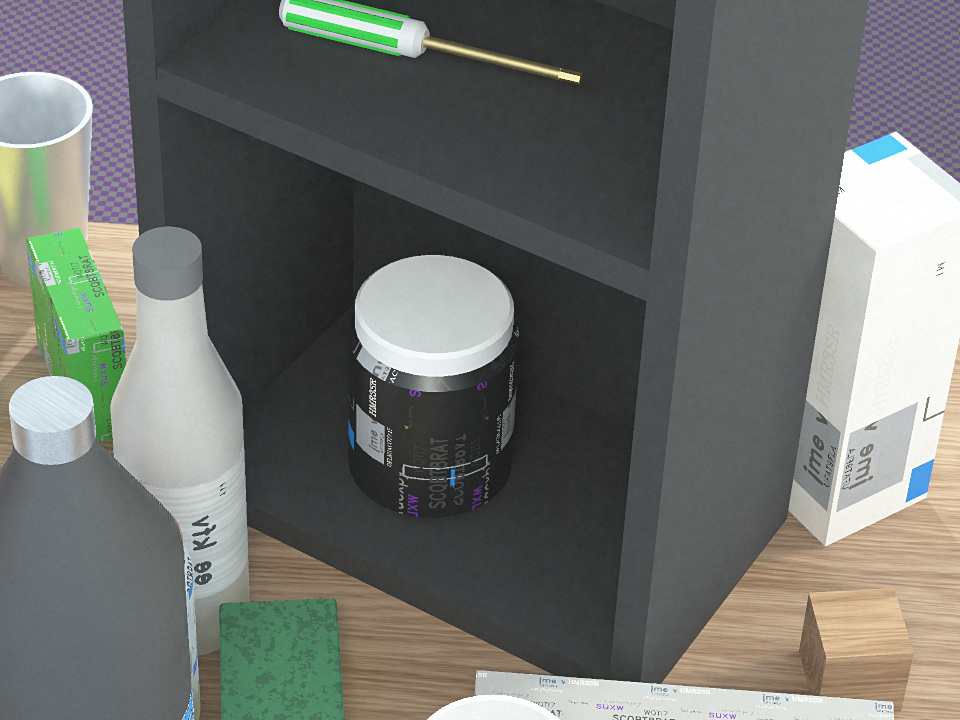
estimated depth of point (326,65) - 117 centimetres
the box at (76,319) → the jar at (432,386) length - 20 centimetres
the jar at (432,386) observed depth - 125 centimetres
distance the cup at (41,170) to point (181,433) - 28 centimetres
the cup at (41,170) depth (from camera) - 140 centimetres
